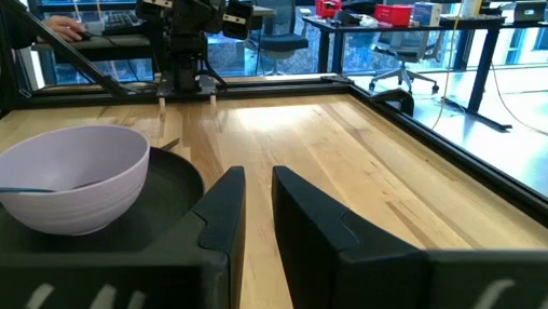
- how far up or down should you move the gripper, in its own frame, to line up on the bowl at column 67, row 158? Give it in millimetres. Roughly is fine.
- 126 mm down.
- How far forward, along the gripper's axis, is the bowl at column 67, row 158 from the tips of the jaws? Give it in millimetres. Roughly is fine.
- Approximately 264 mm.
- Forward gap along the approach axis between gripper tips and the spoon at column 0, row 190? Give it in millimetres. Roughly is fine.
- Approximately 146 mm.
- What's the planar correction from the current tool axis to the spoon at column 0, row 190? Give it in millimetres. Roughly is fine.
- 196 mm left, 96 mm down.
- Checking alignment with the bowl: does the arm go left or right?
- Left.
